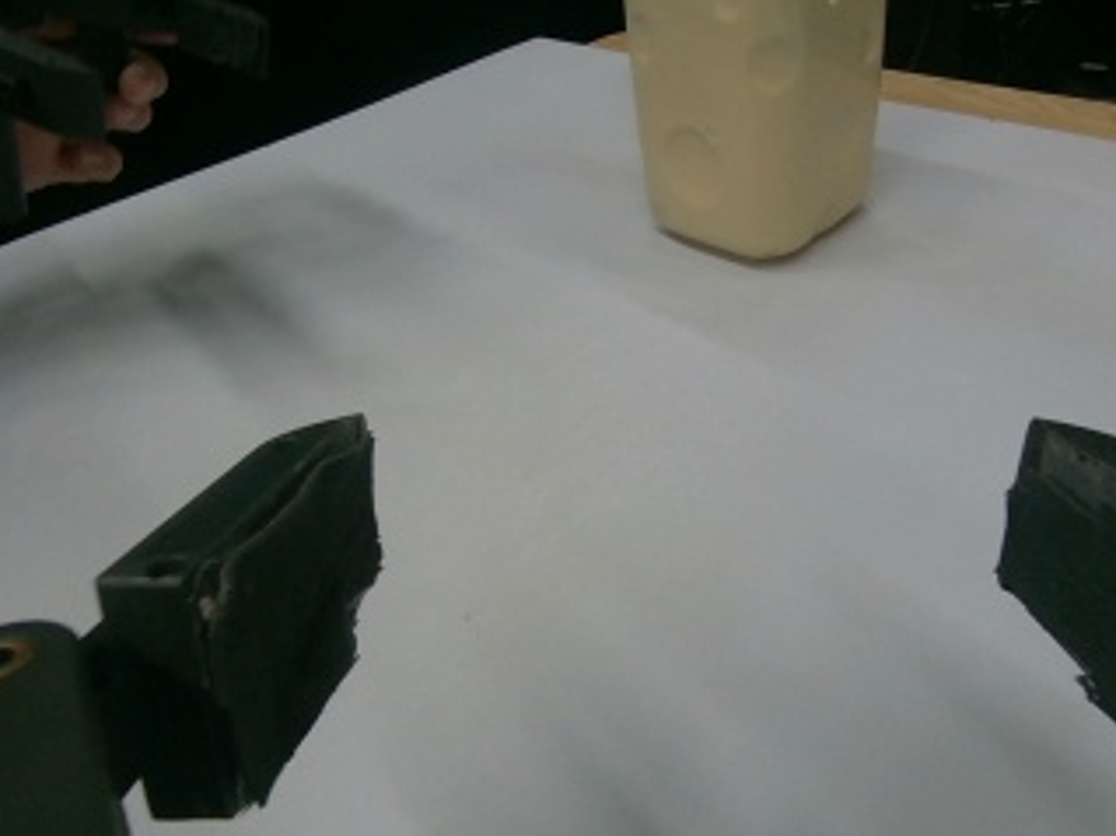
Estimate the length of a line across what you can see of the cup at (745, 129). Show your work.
Actual size ≈ 9.7 cm
Opposite edges: (638, 129), (872, 129)
Size in the image = 872 − 638 = 234 px
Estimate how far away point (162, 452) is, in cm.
28.8
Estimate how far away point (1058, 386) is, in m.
0.24
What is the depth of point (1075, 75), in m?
1.68
